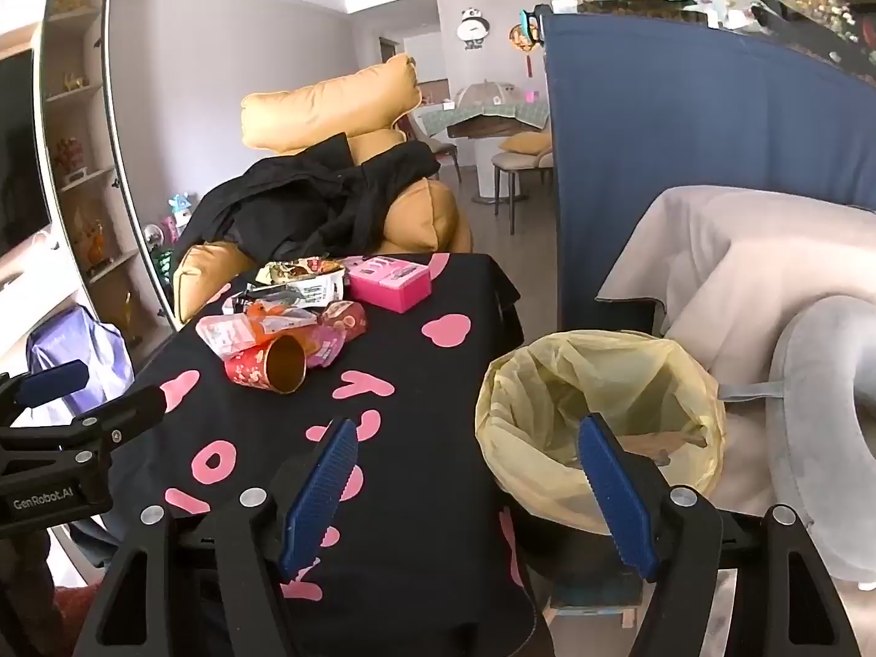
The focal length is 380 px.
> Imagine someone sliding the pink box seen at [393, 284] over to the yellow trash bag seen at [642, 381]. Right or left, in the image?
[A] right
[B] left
A
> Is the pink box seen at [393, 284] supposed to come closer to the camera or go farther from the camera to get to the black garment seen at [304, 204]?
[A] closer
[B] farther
B
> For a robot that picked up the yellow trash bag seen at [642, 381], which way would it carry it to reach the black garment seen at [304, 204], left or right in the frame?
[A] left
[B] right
A
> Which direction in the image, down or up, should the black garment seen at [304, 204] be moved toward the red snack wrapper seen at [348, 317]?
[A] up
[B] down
B
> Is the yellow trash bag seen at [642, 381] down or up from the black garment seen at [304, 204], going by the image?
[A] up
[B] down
B
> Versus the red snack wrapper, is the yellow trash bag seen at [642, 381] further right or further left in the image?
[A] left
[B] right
B
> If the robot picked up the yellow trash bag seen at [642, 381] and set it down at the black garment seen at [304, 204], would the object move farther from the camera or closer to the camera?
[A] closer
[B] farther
B
